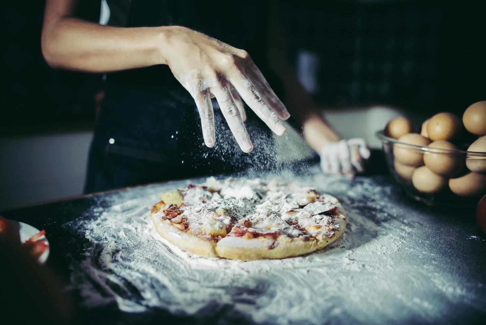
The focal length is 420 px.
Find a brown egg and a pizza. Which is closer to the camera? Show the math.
Brown egg: pixel (410, 150), depth ≈ 59.3 cm
Pizza: pixel (247, 218), depth ≈ 51.9 cm
Comparison: 51.9 < 59.3
Closer: pizza
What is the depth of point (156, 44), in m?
0.55
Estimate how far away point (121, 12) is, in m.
0.80
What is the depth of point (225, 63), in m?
0.51
